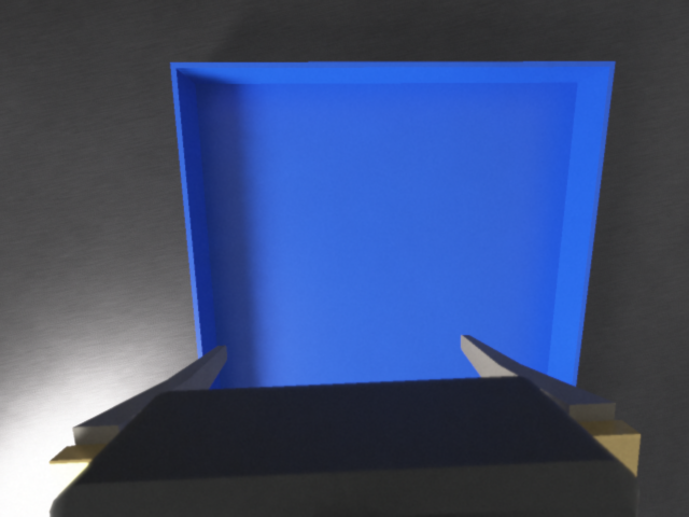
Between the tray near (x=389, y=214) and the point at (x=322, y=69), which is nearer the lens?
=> The nearer one is the point at (x=322, y=69).
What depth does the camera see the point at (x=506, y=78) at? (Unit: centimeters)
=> 24.7 cm from the camera.
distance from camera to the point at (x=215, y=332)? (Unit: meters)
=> Estimated at 0.287 m.
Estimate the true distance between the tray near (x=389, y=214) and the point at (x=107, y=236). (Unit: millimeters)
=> roughly 235 mm
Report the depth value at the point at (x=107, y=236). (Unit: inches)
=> 10.8 in.
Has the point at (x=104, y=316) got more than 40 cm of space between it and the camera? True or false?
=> false
